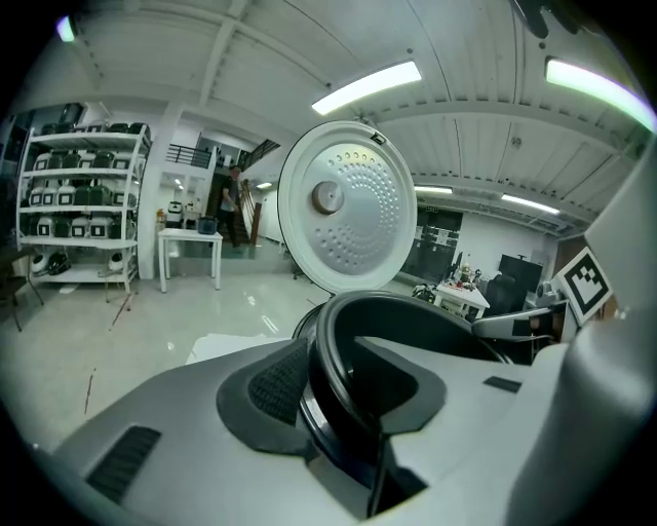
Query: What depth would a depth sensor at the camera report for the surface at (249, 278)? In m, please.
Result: 2.52m.
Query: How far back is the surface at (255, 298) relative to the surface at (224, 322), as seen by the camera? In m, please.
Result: 0.63m.
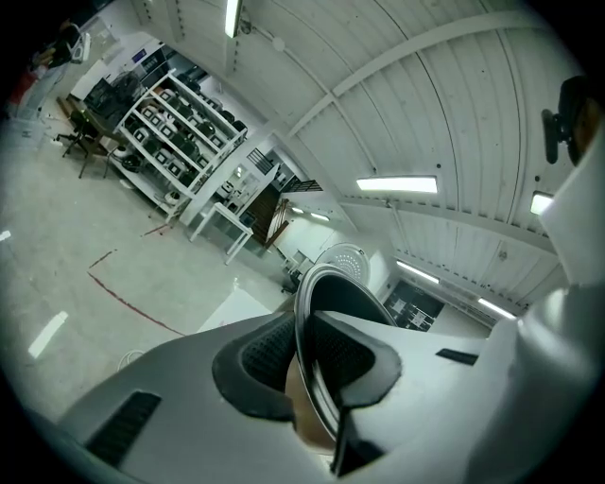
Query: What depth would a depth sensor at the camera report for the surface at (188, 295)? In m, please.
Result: 1.13m.
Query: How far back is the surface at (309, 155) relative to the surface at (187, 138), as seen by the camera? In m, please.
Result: 1.28m.
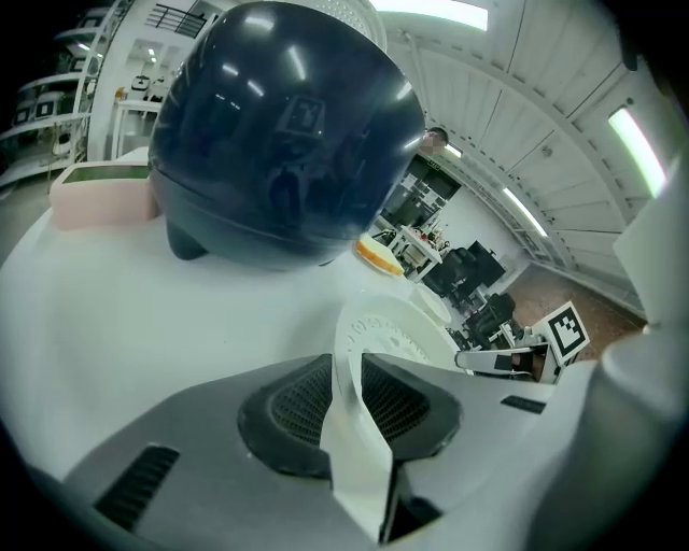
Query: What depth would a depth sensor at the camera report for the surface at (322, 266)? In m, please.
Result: 0.25m.
